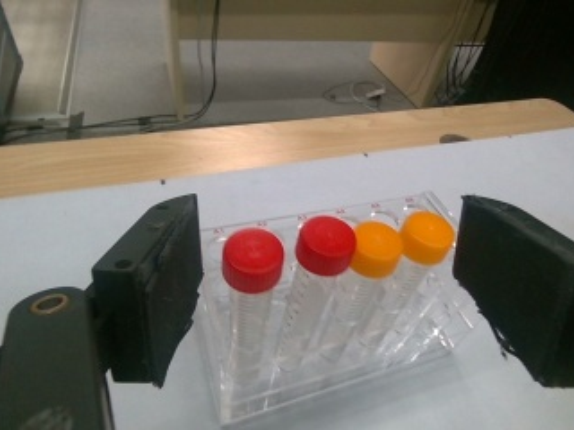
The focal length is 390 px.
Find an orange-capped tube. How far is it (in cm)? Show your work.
Location: (377, 248)
Edges: (374, 278), (380, 223)
Span in the image = sqrt((380 - 374)**2 + (278 - 223)**2) = 55 px
Real span ~ 2.1 cm
Depth = focal length * real span / span in the image = 390 * 2.1 / 55 = 14.9 cm
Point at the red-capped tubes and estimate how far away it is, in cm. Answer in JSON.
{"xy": [253, 260], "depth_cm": 12.7}
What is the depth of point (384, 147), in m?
0.450
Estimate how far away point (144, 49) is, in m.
2.058
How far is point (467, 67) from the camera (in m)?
1.729
